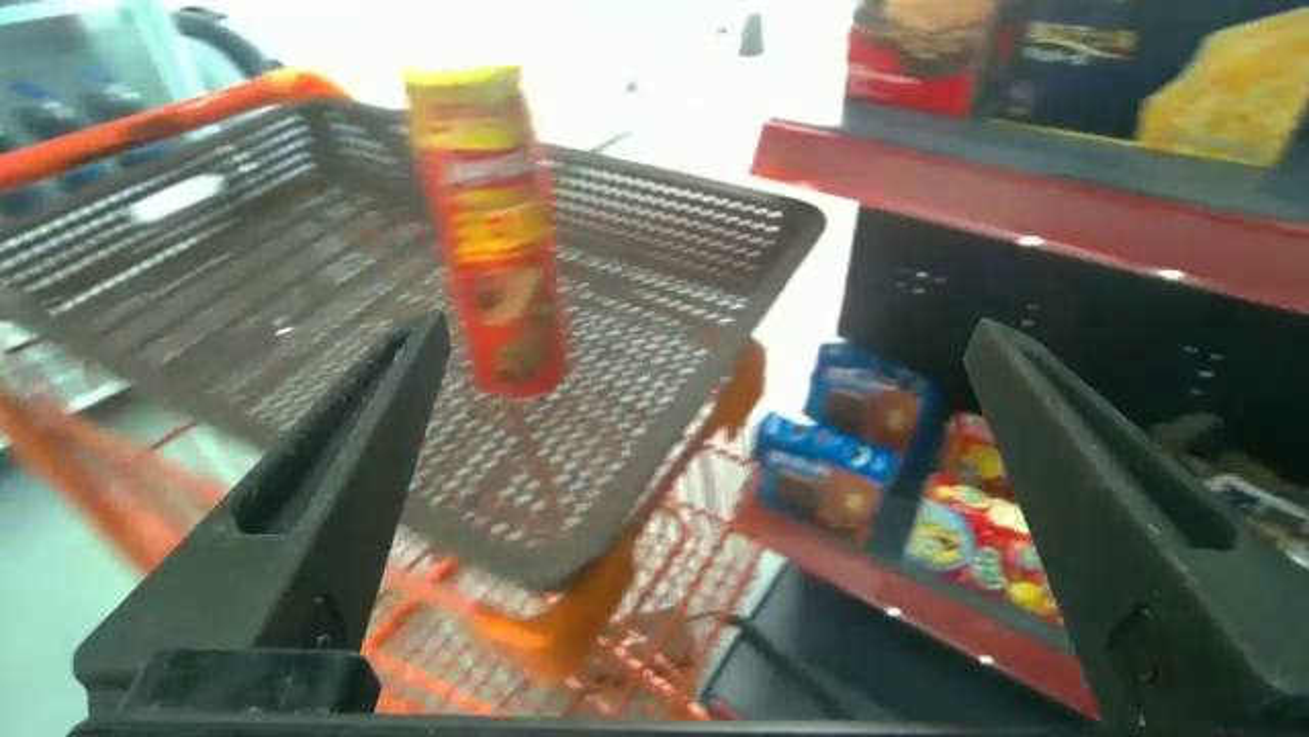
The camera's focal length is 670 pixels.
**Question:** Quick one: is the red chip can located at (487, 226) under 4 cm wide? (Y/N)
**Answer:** N

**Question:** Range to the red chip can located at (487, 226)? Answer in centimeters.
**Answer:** It's about 34.9 cm away.

